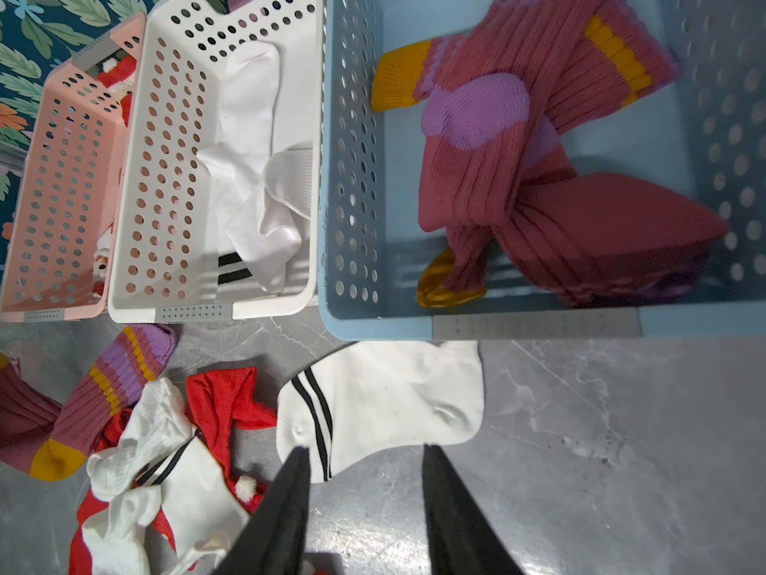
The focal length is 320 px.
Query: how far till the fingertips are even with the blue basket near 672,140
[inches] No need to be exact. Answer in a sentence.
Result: Only counting the approach direction, the blue basket near 672,140 is forward of the fingertip plane by 6 inches.
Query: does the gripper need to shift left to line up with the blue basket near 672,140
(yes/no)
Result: no
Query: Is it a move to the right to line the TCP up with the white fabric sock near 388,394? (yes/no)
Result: yes
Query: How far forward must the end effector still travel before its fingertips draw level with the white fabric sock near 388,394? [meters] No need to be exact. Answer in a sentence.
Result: Ignoring sideways offset, the white fabric sock near 388,394 is ahead of the fingertips along the approach axis by 0.12 meters.
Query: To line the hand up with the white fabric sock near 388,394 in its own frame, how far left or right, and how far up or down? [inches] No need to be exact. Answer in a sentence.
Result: To center the white fabric sock near 388,394 on the tool axis, the gripper moves 1 inch to the right and 4 inches down.
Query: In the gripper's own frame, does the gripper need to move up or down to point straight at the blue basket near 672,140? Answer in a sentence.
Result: In the tool frame, the vertical direction toward the blue basket near 672,140 is up.
